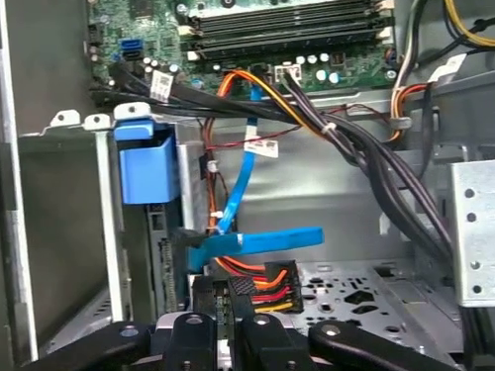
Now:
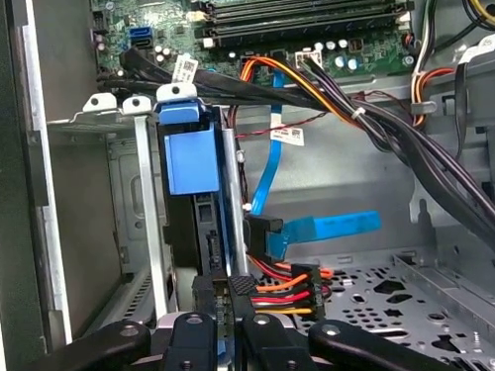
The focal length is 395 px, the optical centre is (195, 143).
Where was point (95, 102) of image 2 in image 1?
[61, 118]
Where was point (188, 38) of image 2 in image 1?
[177, 50]
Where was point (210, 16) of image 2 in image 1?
[196, 30]
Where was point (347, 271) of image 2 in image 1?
[325, 279]
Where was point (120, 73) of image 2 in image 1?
[111, 83]
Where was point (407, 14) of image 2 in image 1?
[386, 30]
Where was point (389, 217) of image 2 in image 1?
[370, 228]
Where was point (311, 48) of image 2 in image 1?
[291, 62]
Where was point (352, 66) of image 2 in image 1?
[334, 80]
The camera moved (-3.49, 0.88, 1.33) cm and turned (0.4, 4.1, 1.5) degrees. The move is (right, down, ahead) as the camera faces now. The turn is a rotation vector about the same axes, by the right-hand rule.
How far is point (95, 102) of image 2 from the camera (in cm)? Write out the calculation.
Same point in image 1: (61, 118)
Lens distortion: small
With the camera's turn undone = (61, 118) rotated by (-0.4, -4.1, -1.5) degrees = (28, 124)
Disparity in x = 28 - 95 = -67 px
Pixels from centre = 28 - 195 = -167 px
Depth = (focal length · move right - pixels from centre · move ahead) / disparity = (395 · (-3.49) - (-167) · 1.33) / (-67) = (-1378.55 - (-222.11)) / (-67) = -1156.44 / (-67) = 17.3 cm
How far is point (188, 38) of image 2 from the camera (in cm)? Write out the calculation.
Same point in image 1: (177, 50)
Lens distortion: small
With the camera's turn undone = (177, 50) rotated by (-0.4, -4.1, -1.5) degrees = (146, 53)
Disparity in x = 146 - 188 = -42 px
Pixels from centre = 146 - 195 = -49 px
Depth = (focal length · move right - pixels from centre · move ahead) / disparity = (395 · (-3.49) - (-49) · 1.33) / (-42) = (-1378.55 - (-65.17)) / (-42) = -1313.38 / (-42) = 31.3 cm
